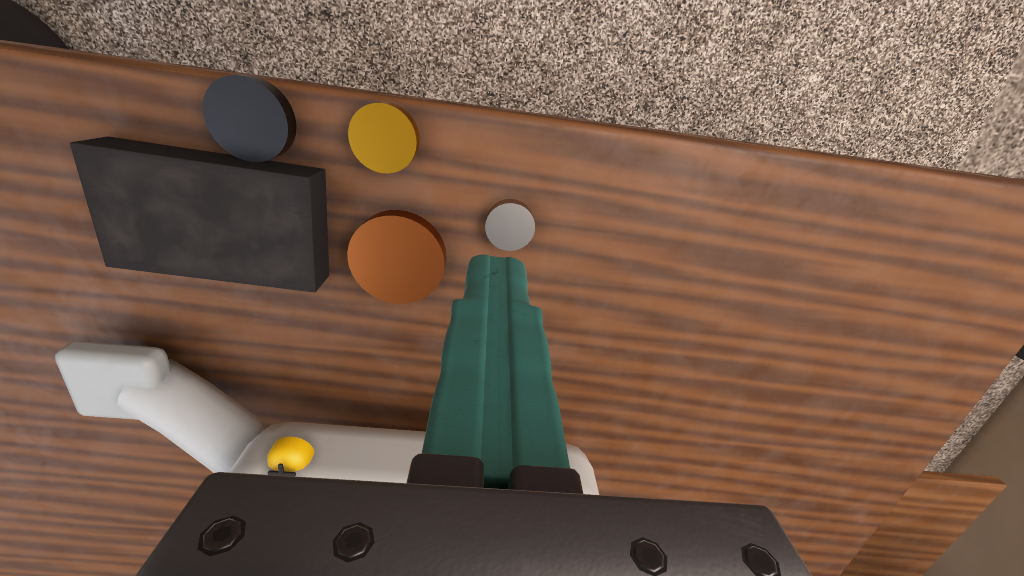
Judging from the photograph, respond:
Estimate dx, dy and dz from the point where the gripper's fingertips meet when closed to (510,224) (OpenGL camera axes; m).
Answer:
(0.005, 0.066, -0.309)

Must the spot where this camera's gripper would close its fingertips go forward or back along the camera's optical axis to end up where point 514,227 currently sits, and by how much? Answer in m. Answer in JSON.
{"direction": "forward", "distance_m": 0.311}

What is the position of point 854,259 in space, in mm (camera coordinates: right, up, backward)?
(424, 35, -528)

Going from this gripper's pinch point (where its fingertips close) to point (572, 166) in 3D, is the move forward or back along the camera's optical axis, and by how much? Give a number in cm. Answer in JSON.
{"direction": "forward", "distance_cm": 30.0}

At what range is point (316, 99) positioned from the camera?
431 millimetres

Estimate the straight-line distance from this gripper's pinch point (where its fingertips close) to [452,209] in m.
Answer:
0.34

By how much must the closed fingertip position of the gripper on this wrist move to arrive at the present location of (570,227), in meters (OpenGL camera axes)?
(0.075, 0.066, -0.332)

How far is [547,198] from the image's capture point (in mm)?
483

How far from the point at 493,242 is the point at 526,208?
54 millimetres

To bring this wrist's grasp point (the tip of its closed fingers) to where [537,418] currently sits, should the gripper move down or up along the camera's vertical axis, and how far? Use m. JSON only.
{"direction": "down", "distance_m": 0.032}

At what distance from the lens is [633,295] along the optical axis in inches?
21.37

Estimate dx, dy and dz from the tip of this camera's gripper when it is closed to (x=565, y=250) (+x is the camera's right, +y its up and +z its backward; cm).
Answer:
(7.1, 4.0, -34.5)

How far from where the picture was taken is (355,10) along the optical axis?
100.1cm

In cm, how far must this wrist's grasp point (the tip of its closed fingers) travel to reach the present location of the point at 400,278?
35.4

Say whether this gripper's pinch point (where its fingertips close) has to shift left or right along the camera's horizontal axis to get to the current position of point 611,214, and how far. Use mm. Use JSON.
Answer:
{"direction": "right", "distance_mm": 122}

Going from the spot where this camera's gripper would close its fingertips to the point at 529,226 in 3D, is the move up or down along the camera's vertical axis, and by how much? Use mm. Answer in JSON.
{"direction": "up", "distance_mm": 64}

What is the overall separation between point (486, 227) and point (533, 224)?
53 millimetres

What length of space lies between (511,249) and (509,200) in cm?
5.5

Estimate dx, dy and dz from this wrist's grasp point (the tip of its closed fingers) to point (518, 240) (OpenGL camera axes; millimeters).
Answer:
(14, 49, -318)

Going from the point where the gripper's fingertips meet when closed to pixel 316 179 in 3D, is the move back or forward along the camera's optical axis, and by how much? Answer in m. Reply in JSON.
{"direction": "forward", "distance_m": 0.272}
